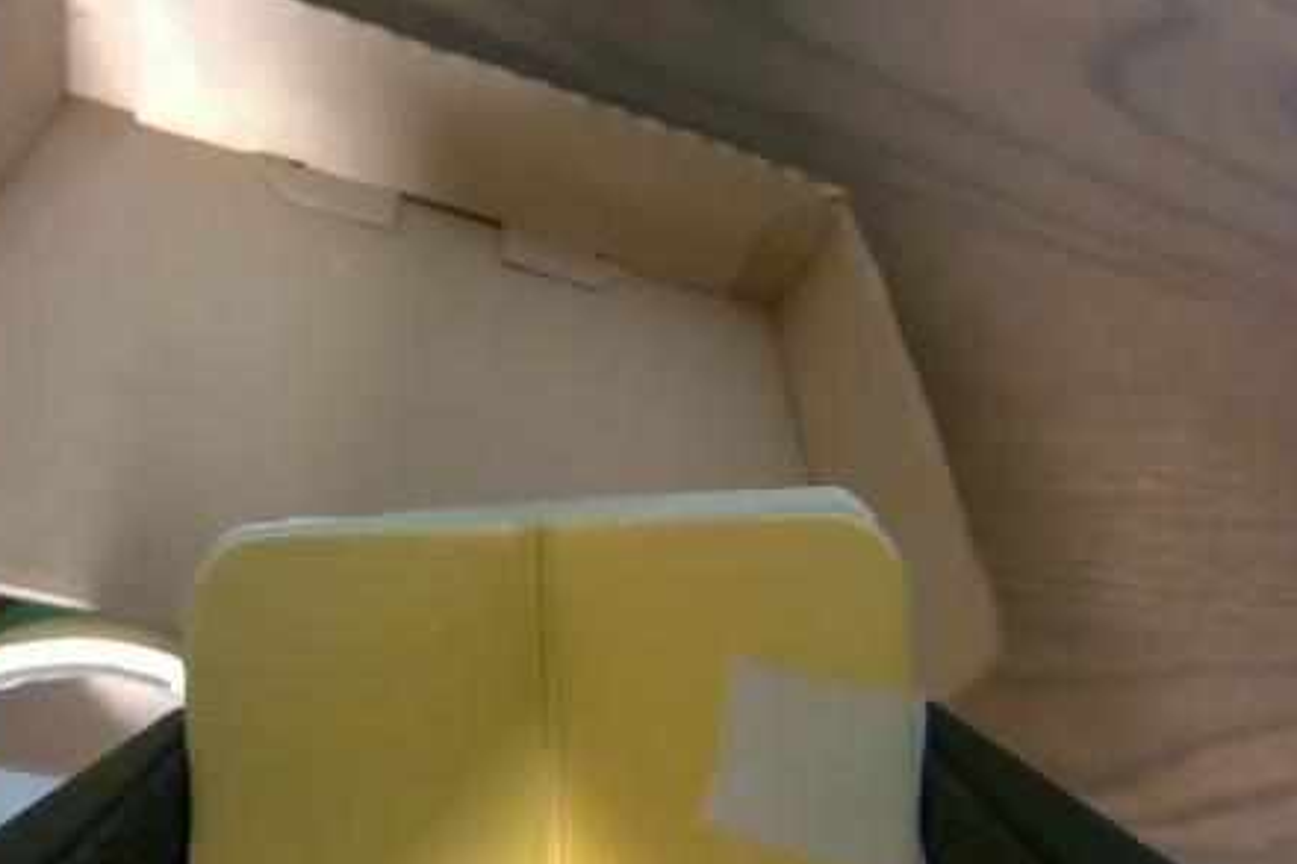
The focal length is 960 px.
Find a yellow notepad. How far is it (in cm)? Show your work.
Location: (549, 670)
Opposite edges: (190, 729), (921, 729)
Apparent size = 921 - 190 = 731 px
True size ≈ 6.1 cm
Distance from the camera = focal length × true size / apparent size = 960 × 6.1 / 731 = 8.0 cm
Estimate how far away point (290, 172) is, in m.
0.237
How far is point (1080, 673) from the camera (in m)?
0.320
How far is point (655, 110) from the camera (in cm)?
28.1
